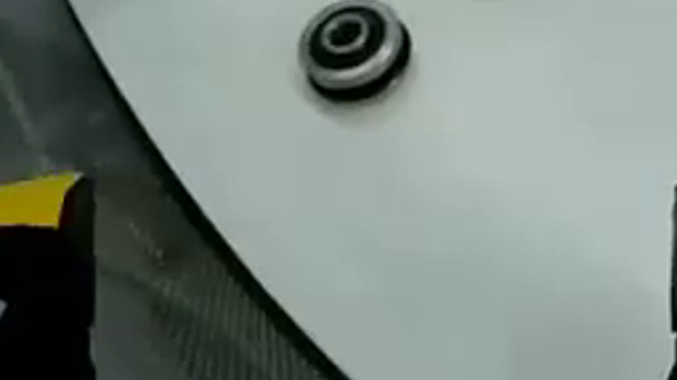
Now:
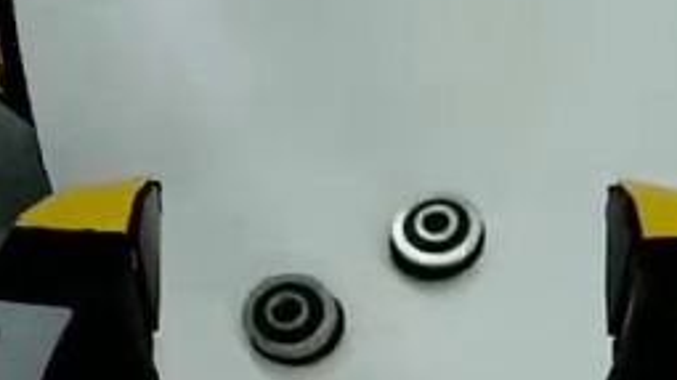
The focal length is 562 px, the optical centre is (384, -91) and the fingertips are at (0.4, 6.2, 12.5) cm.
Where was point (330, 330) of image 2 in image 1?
[393, 49]
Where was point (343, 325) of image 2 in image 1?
[407, 42]
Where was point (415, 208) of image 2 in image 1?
out of view
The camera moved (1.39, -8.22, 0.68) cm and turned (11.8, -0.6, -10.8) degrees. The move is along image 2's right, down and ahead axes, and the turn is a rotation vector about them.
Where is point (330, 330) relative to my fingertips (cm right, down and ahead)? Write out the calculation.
Match in image 1: (393, 49)
Lens distortion: too large to triangulate
Depth by eye: about 18.1 cm
Right of the camera: about -2.2 cm
Down from the camera: about 17.1 cm
From the fingertips = (right, down, depth) - fingertips = (-2.2, 17.1, 18.1) - (0.4, 6.2, 12.5) = (-2.6, 10.9, 5.6) cm
Would closing now pinch that exact spot? no
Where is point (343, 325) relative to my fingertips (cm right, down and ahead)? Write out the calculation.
Match in image 1: (407, 42)
Lens distortion: too large to triangulate
Depth by eye: about 19.4 cm
Right of the camera: about -1.7 cm
Down from the camera: about 18.0 cm
From the fingertips = (right, down, depth) - fingertips = (-1.7, 18.0, 19.4) - (0.4, 6.2, 12.5) = (-2.1, 11.8, 6.9) cm
Would closing now pinch that exact spot? no
